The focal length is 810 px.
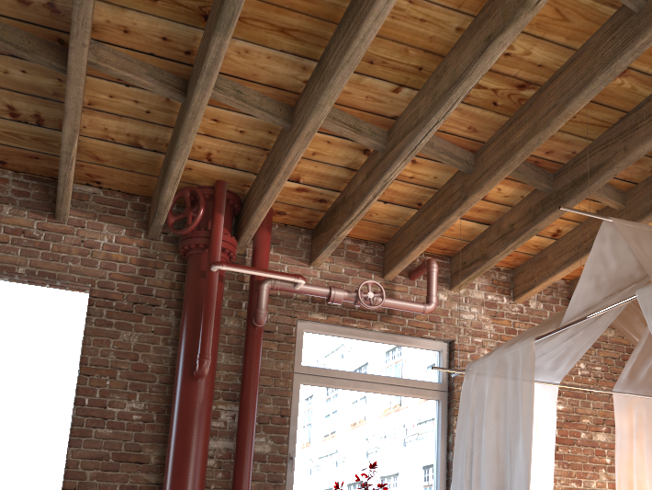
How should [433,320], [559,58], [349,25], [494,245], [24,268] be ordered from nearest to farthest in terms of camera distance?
[349,25]
[559,58]
[24,268]
[494,245]
[433,320]

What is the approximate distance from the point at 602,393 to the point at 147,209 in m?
3.94

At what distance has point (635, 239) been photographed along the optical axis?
3.79m

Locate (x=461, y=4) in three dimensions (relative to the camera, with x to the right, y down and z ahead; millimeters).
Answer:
(639, -1127, 3949)

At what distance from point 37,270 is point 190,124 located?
67.2 inches

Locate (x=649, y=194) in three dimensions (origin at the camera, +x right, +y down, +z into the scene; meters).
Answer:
(2.11, -0.34, 5.19)

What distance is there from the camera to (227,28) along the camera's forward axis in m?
3.81

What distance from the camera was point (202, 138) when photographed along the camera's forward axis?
515 centimetres

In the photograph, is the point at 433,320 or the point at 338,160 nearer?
the point at 338,160

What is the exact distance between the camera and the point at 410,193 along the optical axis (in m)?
5.62

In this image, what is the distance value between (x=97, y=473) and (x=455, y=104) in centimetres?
315

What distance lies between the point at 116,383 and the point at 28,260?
971mm

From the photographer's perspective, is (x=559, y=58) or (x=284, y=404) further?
(x=284, y=404)

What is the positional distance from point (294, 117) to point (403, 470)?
2755 millimetres

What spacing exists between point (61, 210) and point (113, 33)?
1.57 metres

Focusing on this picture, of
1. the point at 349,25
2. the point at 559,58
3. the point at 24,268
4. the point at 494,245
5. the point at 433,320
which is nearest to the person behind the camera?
the point at 349,25

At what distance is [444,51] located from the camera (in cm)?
427

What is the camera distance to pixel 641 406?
5.11 meters

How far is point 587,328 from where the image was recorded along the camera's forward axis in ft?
15.3

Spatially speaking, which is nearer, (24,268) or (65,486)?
(65,486)

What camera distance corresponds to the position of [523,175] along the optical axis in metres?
5.11

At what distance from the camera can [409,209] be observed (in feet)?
19.1

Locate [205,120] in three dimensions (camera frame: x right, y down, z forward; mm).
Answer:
(-699, -712, 4979)
